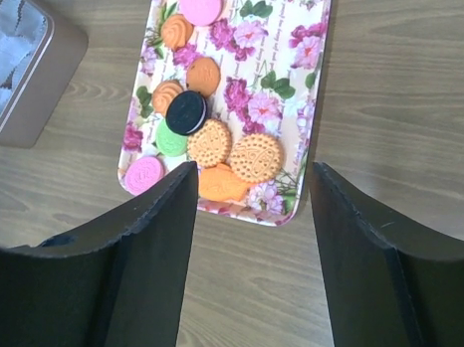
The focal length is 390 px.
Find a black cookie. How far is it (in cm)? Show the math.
Position in the image: (185, 116)
Edge pixels: (176, 133), (197, 92)
Apparent span = sqrt((197 - 176)**2 + (133 - 92)**2) = 46 px
Real span ~ 4.5 cm
Distance from the camera = focal length * real span / apparent span = 390 * 4.5 / 46 = 38.2 cm
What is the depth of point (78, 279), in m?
0.052
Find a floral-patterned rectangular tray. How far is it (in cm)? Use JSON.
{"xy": [265, 42], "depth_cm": 38.5}
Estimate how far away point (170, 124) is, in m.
0.393
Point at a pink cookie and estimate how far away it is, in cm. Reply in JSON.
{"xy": [201, 3], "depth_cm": 40.7}
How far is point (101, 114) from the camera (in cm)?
47.9
